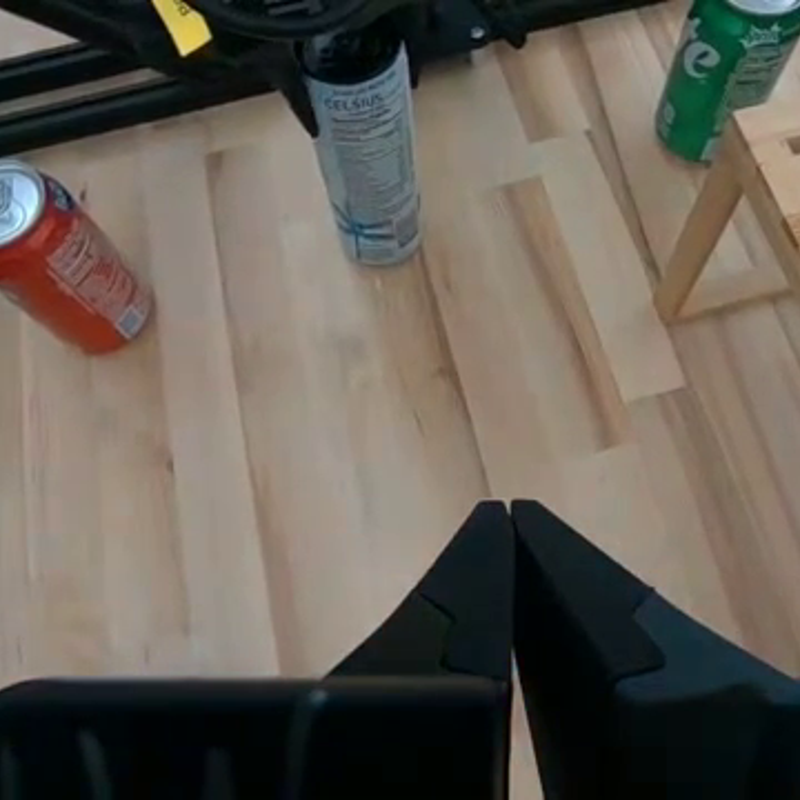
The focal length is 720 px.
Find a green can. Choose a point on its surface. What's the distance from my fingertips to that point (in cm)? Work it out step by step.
Where the fingertips would meet: pixel (516, 526), depth ≈ 10.9 cm
Green can: pixel (743, 32), depth ≈ 39.7 cm
Forward = object depth - fingertip depth = 39.7 - 10.9 = 28.8 cm
Right of the fingertips ≈ 15.4 cm
Down from the fingertips ≈ -22.5 cm
Total distance = √(forward² + right² + down²) = √(28.8² + 15.4² + (-22.5)²) = 39.7 cm
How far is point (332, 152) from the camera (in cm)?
38.7
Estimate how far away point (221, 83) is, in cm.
53.0
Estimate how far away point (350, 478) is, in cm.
43.6
